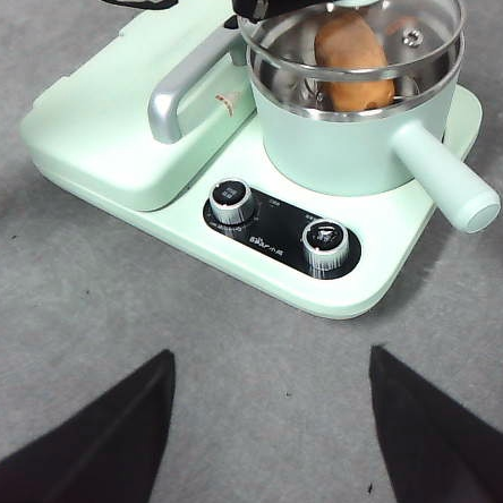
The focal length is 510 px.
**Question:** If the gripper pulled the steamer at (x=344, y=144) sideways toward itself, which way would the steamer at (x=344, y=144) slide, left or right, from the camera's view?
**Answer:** Left

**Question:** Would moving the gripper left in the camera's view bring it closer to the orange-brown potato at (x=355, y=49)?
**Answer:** No

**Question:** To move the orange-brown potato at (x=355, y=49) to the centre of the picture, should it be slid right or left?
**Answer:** Left

